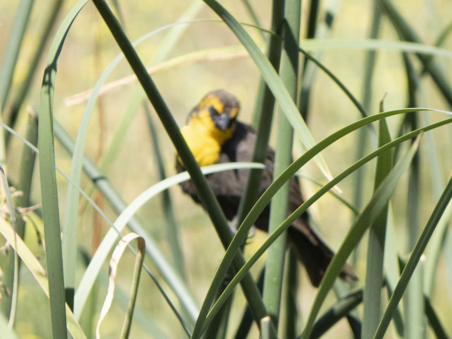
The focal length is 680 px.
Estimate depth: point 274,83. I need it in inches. 21.9 in
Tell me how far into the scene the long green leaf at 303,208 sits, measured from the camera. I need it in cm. 52.5 cm
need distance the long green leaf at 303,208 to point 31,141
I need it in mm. 266 mm
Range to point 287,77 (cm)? 59.4 cm
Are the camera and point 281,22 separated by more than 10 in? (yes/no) yes
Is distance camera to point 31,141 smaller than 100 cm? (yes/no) yes
